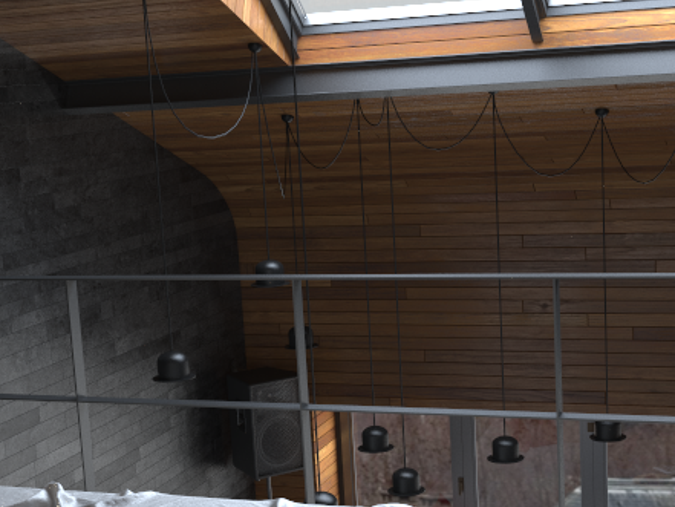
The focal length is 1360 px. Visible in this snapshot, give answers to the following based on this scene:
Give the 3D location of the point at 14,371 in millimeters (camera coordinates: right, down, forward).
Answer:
(-1731, 631, 7198)

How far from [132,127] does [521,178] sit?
251 centimetres

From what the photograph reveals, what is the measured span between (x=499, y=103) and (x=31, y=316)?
9.28ft

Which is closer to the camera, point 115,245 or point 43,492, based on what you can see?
point 43,492

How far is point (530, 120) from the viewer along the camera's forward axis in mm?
7841

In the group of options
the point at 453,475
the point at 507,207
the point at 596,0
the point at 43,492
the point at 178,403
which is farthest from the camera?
the point at 453,475

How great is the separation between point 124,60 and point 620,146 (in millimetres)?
2977

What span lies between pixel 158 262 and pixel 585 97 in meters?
2.97

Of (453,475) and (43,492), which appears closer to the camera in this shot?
(43,492)

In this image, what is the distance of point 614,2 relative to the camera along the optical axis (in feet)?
22.1

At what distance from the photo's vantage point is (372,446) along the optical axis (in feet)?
25.0

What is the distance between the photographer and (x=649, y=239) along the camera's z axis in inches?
351

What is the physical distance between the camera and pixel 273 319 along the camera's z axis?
9922 mm

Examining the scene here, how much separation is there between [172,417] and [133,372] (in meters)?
0.61

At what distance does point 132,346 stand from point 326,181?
72.1 inches

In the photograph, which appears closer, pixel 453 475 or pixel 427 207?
pixel 427 207

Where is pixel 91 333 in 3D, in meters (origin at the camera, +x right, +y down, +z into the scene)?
(-1.45, 0.47, 7.95)

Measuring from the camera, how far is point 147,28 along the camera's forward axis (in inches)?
247

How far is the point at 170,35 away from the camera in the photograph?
22.8 ft

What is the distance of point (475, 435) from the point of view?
10014 mm

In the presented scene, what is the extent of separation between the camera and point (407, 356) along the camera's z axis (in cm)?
960

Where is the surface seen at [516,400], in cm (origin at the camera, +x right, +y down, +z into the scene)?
(123, 102, 937)

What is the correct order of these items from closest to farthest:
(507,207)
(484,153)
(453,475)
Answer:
1. (484,153)
2. (507,207)
3. (453,475)
